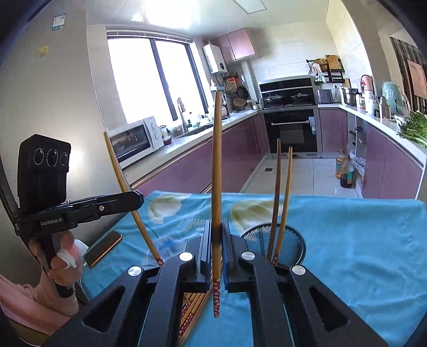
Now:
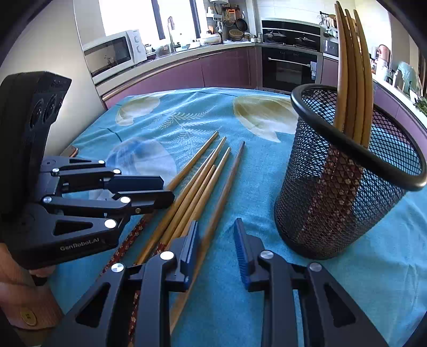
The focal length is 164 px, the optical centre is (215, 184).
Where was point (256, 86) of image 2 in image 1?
[264, 154]
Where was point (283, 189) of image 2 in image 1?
hidden
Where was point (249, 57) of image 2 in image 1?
[254, 126]
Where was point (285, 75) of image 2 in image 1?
[289, 136]
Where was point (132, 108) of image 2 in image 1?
[160, 207]
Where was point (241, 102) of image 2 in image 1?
[236, 208]
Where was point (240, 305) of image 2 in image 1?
[224, 325]
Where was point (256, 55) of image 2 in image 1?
[260, 122]
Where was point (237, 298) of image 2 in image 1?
[224, 322]
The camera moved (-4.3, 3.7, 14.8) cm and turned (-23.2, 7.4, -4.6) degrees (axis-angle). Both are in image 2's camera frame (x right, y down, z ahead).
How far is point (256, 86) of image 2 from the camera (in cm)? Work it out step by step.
Match in image 1: (264, 154)
Lens distortion: too large to triangulate
Depth ≈ 203.7 cm
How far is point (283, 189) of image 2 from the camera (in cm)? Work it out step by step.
Match in image 1: hidden, so can't triangulate
Depth ≈ 11.9 cm
